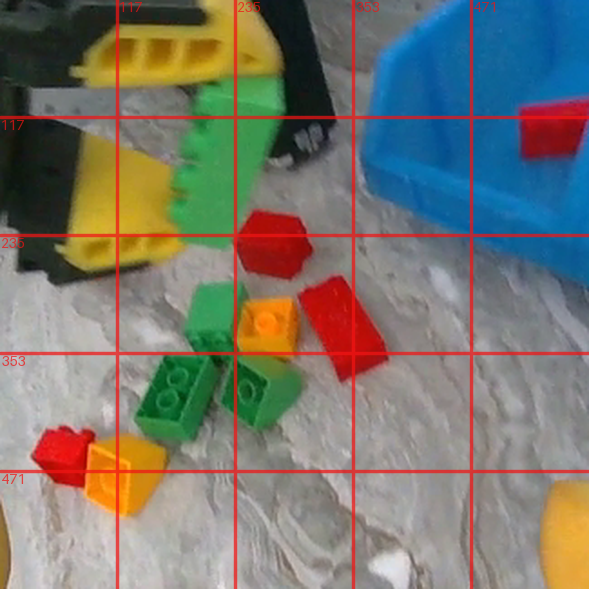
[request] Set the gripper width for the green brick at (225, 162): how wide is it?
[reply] about 0.026 m
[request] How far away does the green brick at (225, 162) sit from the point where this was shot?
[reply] about 0.224 m
